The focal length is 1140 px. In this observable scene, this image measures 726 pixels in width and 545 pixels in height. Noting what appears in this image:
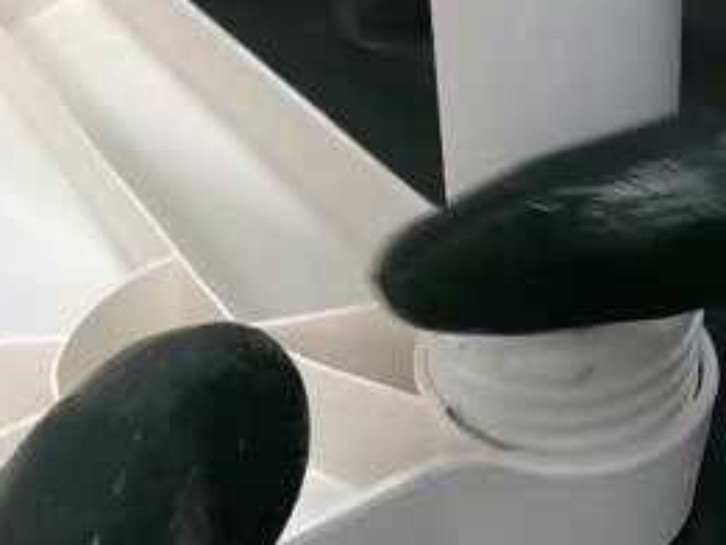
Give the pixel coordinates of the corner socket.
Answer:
(554, 440)

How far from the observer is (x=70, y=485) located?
0.070 meters

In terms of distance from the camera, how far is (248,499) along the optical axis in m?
0.077

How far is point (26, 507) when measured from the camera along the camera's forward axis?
69mm

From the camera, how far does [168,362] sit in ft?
0.290
